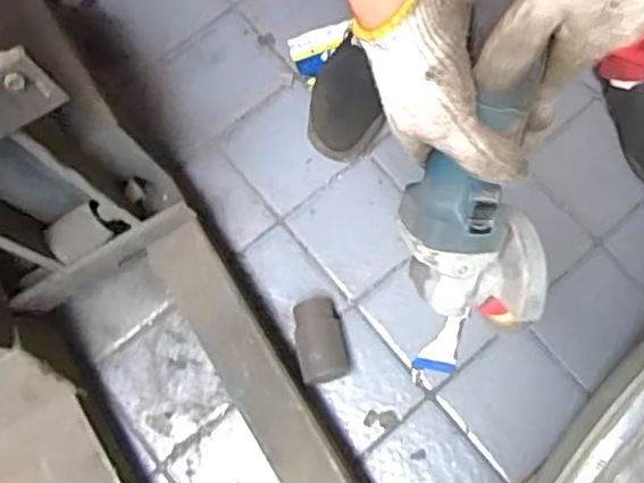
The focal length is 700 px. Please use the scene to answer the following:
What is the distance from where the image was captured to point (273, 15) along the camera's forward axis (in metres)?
1.055

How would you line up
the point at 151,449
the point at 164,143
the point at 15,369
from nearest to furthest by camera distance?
1. the point at 15,369
2. the point at 151,449
3. the point at 164,143

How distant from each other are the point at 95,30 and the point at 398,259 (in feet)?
1.843

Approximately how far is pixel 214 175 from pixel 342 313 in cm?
26.4

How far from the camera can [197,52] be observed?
3.458 feet

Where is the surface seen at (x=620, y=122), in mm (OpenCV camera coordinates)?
(416, -166, 930)

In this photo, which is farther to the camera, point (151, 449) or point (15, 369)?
point (151, 449)

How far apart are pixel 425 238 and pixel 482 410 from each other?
1.558 ft

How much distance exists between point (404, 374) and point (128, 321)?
0.367m

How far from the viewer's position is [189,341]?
95.2 centimetres

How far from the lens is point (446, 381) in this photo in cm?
89.8

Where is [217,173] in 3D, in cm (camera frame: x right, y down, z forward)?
(-14.0, -9.6, 99.9)

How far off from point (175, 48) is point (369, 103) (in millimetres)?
310

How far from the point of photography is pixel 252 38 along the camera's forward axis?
41.45 inches

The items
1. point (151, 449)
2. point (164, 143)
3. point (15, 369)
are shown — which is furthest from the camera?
point (164, 143)

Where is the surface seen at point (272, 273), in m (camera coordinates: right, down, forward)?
(-0.062, 0.041, 0.957)

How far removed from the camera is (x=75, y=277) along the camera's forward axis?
2.892ft

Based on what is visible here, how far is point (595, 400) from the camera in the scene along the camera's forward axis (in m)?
0.781

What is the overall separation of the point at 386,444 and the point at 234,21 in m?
0.646

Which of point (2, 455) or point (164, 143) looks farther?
point (164, 143)

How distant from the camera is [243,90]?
1.030 m

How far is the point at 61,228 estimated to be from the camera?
0.827 m
